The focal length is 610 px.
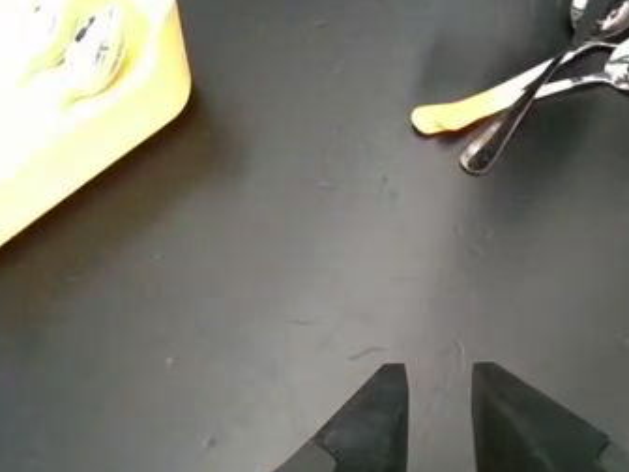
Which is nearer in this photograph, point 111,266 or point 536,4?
point 111,266

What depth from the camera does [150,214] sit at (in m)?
0.33

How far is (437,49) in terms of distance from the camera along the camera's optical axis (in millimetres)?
358

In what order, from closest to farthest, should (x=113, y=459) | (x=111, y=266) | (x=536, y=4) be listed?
(x=113, y=459), (x=111, y=266), (x=536, y=4)

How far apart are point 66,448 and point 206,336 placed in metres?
0.08

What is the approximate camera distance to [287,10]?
38.1cm

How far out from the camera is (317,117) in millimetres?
345

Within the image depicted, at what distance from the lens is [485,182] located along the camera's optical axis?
0.32m

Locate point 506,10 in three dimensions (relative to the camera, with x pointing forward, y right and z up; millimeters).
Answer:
(367, 117, 137)

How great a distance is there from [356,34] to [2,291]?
23.8 cm

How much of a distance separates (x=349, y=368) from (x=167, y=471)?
0.09 meters

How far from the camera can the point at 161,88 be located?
32.5cm

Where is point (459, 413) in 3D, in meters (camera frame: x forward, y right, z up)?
(0.269, 0.067, -0.081)

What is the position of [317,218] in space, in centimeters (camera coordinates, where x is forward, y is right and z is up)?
(31.8, 0.2, 0.9)

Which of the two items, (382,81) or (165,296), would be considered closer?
(165,296)

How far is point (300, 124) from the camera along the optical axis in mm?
344

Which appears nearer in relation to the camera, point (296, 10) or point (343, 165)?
point (343, 165)

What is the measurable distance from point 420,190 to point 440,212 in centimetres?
1.7

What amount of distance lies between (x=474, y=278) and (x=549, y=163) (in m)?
0.08

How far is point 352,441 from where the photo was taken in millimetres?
71

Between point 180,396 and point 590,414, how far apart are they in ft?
0.63

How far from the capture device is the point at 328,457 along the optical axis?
68mm

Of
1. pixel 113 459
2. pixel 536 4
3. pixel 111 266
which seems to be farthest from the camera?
pixel 536 4
